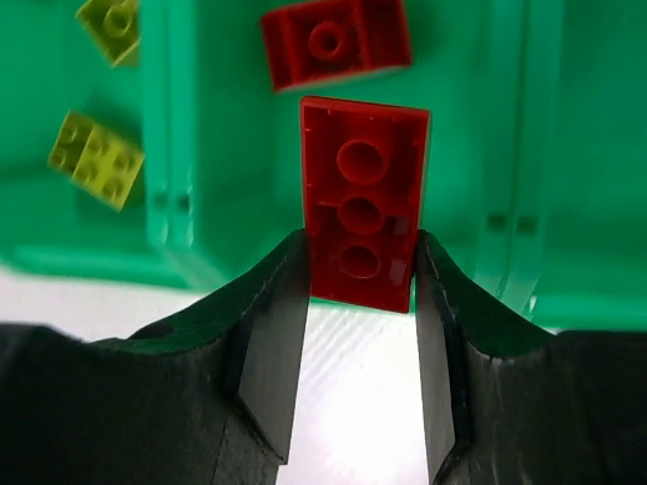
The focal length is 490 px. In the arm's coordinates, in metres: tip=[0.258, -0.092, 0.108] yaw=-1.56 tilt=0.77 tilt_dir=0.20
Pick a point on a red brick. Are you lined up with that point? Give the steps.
Red brick: at (364, 180)
Spot straight below the gripper: (362, 244)
Error right in the image ≈ 0.005 m
Error up in the image ≈ 0.022 m
Image right, in the arm's axes = (cos(yaw), sin(yaw)) = (cos(-1.56), sin(-1.56)) = (0.011, -1.000)
Image up, in the arm's axes = (-sin(yaw), cos(yaw)) = (1.000, 0.011)
Move = error right × image right + error up × image up = 0.005 × (0.011, -1.000) + 0.022 × (1.000, 0.011) = (0.022, -0.005) m
New position = tip + move = (0.258, -0.092) + (0.022, -0.005) = (0.280, -0.097) m
Distance to move = √(0.022² + (-0.005)²) = 0.023 m
Lined up (within 0.02 m)? 0.023 ≥ 0.02, so no
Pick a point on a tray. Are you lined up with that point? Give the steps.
Tray: at (645, 74)
Spot straight below the gripper: (362, 244)
Error right in the image ≈ 0.106 m
Error up in the image ≈ 0.058 m
Image right, in the arm's axes = (cos(yaw), sin(yaw)) = (cos(-1.56), sin(-1.56)) = (0.011, -1.000)
Image up, in the arm's axes = (-sin(yaw), cos(yaw)) = (1.000, 0.011)
Move = error right × image right + error up × image up = 0.106 × (0.011, -1.000) + 0.058 × (1.000, 0.011) = (0.059, -0.105) m
New position = tip + move = (0.258, -0.092) + (0.059, -0.105) = (0.317, -0.197) m
Distance to move = √(0.059² + (-0.105)²) = 0.120 m
Lined up (within 0.02 m)? 0.120 ≥ 0.02, so no
